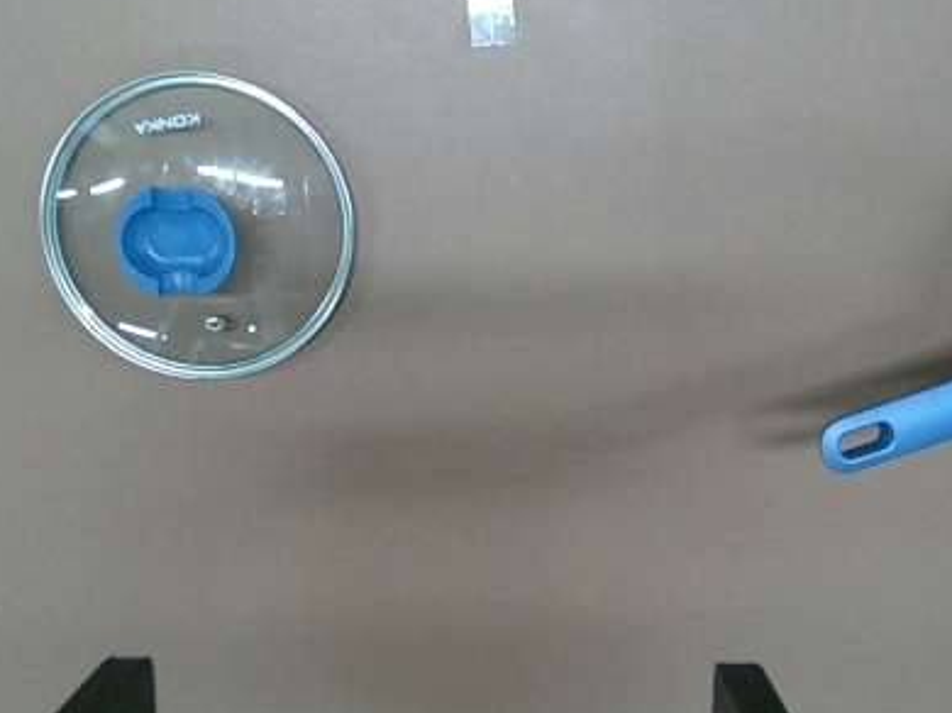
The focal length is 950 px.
To get my fingers lined up with the blue knob @ (196, 228), which way and how far do I move sideways? No need to be exact.
In the left-right direction, the blue knob @ (196, 228) is displaced from the claw by 14 cm left.
Point to the small white tag.
(491, 18)
